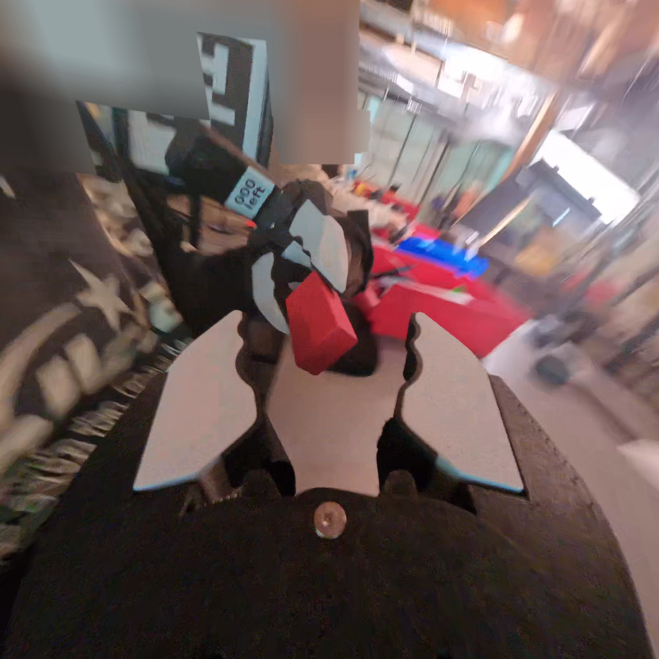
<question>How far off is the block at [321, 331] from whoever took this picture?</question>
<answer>0.131 metres</answer>
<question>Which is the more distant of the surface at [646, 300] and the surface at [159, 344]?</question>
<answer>the surface at [646, 300]</answer>
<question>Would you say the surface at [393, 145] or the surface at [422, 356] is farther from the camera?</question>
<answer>the surface at [393, 145]</answer>
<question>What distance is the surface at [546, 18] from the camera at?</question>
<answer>3.446 metres</answer>
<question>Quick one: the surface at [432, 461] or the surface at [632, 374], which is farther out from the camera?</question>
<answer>the surface at [632, 374]</answer>
